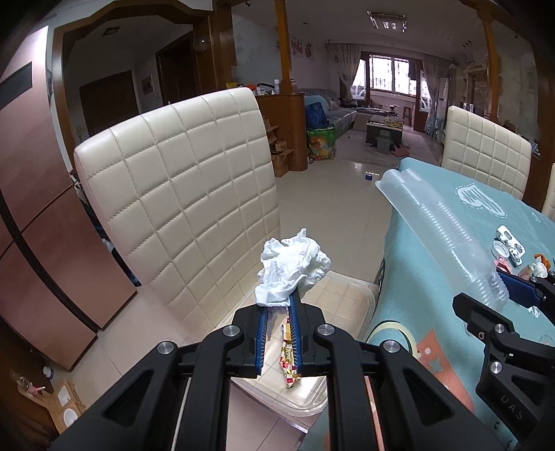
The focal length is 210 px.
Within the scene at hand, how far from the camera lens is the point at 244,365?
6.1cm

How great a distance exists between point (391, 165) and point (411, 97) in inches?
144.44

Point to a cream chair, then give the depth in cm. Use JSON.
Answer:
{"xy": [180, 197], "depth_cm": 33.9}

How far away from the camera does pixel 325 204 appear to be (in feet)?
5.733

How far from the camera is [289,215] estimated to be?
1668mm

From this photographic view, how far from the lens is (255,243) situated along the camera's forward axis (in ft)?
1.809

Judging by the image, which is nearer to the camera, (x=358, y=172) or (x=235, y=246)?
(x=235, y=246)

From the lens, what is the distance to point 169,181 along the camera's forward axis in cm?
31.5

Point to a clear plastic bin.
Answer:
(305, 402)

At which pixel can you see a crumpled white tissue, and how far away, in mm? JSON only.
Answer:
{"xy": [293, 271], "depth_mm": 112}

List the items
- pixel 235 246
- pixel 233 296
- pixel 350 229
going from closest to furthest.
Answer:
pixel 235 246
pixel 233 296
pixel 350 229

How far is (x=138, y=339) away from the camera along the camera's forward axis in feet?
2.941

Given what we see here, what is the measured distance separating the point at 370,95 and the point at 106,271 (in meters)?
6.328

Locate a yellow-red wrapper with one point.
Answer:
(290,364)

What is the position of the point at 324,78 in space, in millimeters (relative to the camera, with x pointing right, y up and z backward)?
(1174, 3945, -4195)

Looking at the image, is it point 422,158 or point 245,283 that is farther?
point 422,158

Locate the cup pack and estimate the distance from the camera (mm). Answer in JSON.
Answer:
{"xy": [441, 236], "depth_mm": 130}

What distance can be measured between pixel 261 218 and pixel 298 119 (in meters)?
1.858

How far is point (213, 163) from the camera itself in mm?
378

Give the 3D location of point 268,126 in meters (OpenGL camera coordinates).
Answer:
(-0.094, 1.133, -2.013)

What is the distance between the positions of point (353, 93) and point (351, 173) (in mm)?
4140

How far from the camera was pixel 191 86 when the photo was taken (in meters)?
2.559
